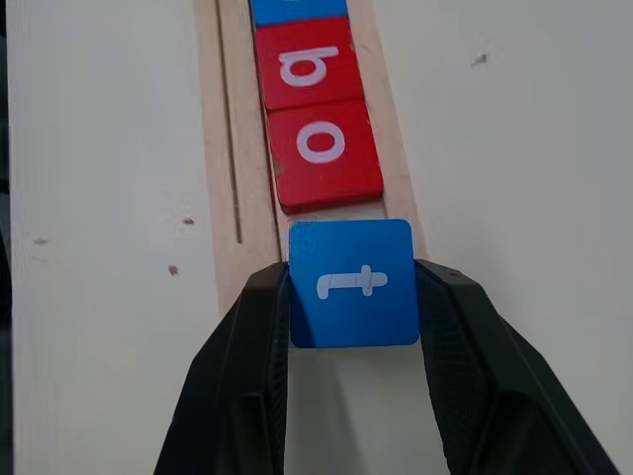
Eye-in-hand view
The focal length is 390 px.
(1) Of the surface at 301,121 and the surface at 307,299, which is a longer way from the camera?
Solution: surface at 301,121
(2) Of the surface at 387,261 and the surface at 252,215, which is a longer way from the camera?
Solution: surface at 252,215
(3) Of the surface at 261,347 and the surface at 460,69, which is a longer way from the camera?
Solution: surface at 460,69
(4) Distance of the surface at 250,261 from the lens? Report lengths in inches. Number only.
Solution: 4.7
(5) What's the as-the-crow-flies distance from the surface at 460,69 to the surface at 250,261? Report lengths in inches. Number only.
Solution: 4.0
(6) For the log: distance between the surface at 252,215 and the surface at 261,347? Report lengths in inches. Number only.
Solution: 2.5
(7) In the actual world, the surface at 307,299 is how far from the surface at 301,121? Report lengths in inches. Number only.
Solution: 2.1
